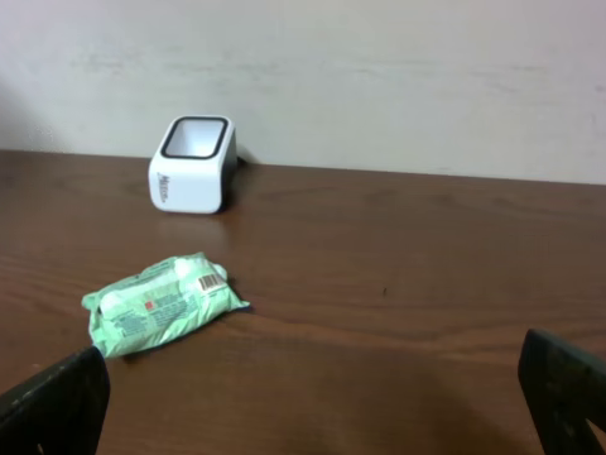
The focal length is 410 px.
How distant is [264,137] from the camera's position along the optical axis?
0.603 metres

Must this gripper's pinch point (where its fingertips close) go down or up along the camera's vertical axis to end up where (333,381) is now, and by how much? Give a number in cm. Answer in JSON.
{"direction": "down", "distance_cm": 7.5}

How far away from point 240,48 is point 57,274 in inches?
14.04

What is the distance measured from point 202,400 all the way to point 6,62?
2.044 feet

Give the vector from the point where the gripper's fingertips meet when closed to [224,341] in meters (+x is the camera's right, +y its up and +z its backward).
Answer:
(-0.062, -0.056, -0.228)

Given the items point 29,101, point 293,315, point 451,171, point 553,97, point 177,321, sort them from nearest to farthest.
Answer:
point 177,321
point 293,315
point 553,97
point 451,171
point 29,101

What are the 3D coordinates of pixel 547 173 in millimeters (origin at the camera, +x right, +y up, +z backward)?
(339, 75, -565)

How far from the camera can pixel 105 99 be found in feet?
2.018

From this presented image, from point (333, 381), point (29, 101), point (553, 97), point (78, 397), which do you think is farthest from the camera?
point (29, 101)

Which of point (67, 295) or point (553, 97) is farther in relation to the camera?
point (553, 97)

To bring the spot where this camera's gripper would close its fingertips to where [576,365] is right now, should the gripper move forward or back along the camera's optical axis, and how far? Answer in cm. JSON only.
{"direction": "back", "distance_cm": 1.9}

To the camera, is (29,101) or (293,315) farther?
(29,101)

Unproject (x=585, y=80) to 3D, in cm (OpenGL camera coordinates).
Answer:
(34.7, 18.1, -49.8)

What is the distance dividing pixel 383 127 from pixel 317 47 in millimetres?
137

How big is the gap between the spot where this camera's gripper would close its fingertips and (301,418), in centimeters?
19.3

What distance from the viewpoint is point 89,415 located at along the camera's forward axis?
88 mm

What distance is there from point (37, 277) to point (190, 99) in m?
0.321

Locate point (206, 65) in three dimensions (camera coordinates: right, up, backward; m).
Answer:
(-0.134, 0.224, -0.564)

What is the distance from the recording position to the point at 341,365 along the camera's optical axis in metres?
0.303

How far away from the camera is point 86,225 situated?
0.477 metres

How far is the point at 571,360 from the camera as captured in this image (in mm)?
78

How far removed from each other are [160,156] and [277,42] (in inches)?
8.39

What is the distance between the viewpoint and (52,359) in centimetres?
30.7

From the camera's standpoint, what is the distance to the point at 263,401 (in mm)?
278

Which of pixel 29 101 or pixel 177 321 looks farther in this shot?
pixel 29 101

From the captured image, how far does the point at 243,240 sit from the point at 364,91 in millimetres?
265

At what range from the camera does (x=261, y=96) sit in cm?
57.3
